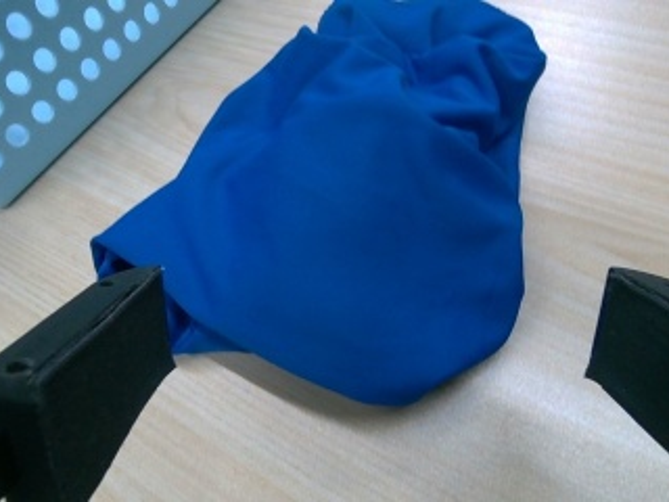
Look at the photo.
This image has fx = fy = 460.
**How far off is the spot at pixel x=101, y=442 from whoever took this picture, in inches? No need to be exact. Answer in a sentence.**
The estimated depth of the spot at pixel x=101, y=442 from the camera is 3 inches.

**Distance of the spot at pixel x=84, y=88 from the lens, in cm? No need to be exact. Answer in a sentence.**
In camera coordinates, the spot at pixel x=84, y=88 has a depth of 21 centimeters.

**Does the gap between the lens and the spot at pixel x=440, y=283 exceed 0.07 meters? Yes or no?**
yes

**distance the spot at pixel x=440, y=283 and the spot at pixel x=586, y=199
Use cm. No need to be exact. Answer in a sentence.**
The spot at pixel x=440, y=283 and the spot at pixel x=586, y=199 sit about 8 centimeters from each other.

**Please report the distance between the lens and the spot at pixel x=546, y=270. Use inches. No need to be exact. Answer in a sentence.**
The spot at pixel x=546, y=270 has a depth from the camera of 6 inches.

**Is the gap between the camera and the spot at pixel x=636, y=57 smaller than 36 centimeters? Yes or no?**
yes

